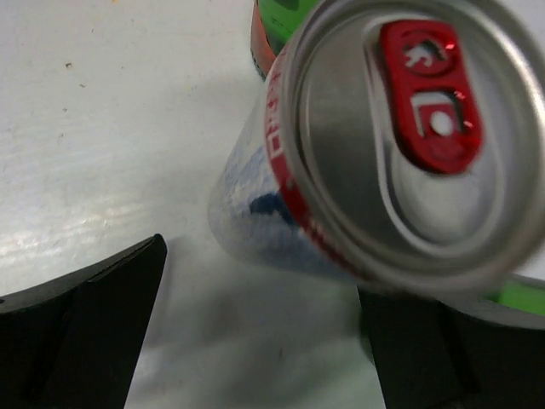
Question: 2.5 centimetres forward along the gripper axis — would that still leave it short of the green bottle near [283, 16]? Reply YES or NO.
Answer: YES

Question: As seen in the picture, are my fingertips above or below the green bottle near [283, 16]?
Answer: below

